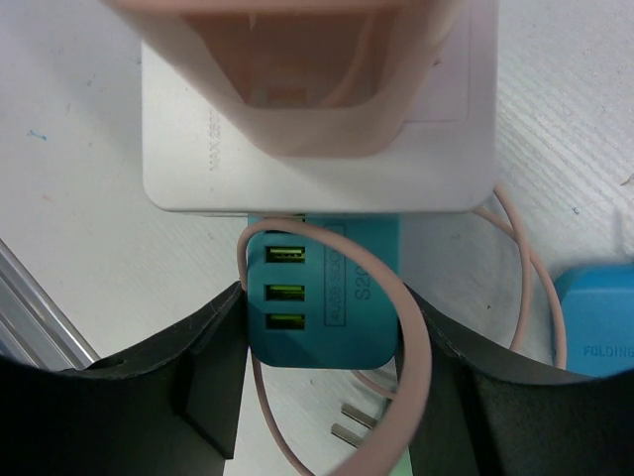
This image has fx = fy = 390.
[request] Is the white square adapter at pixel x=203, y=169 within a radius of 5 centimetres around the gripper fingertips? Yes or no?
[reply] No
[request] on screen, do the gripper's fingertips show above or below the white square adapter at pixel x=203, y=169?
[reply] Below
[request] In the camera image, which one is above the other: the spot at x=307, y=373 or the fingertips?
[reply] The fingertips
